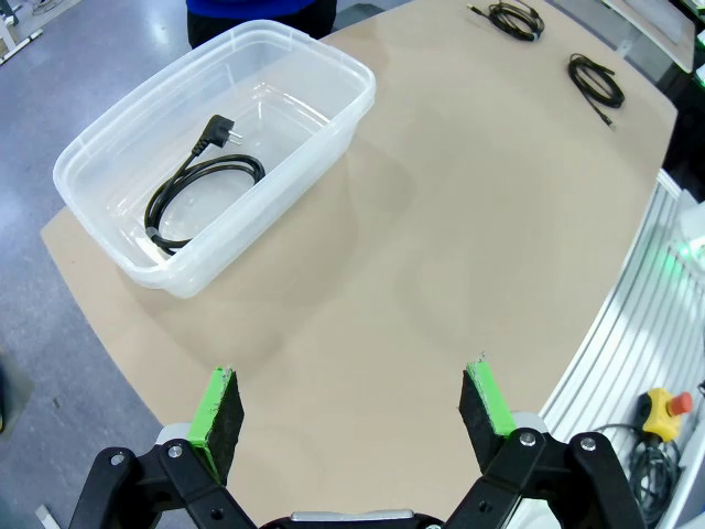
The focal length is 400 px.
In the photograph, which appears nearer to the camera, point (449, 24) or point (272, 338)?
point (272, 338)

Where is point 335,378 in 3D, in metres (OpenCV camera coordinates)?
(-0.017, 0.109, 0.394)

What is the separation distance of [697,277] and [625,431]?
1.490ft

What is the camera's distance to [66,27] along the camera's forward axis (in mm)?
1870

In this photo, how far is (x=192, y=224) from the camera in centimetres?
43.2

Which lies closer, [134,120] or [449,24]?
[134,120]

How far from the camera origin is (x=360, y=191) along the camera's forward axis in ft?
1.580

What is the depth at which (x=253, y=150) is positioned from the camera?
1.576 feet

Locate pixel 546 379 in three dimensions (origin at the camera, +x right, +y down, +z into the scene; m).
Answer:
(0.228, 0.127, 0.418)

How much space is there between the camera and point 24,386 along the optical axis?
43.12 inches

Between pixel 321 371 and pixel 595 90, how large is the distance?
0.727 meters

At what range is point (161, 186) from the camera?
41.8 centimetres

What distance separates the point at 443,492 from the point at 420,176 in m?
0.375

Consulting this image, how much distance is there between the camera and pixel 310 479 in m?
0.352

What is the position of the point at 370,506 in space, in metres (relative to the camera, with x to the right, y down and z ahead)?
(0.019, 0.232, 0.347)

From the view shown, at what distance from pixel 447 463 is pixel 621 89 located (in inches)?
33.16

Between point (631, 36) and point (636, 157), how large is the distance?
4.647ft

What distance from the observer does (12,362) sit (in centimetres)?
111.7

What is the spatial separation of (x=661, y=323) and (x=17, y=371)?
6.534 ft

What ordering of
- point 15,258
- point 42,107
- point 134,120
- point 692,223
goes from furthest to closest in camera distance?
point 42,107 > point 15,258 > point 692,223 > point 134,120

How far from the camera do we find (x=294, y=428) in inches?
14.59

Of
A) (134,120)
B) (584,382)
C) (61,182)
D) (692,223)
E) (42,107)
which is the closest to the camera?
(61,182)

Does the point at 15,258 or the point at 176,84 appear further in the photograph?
the point at 15,258
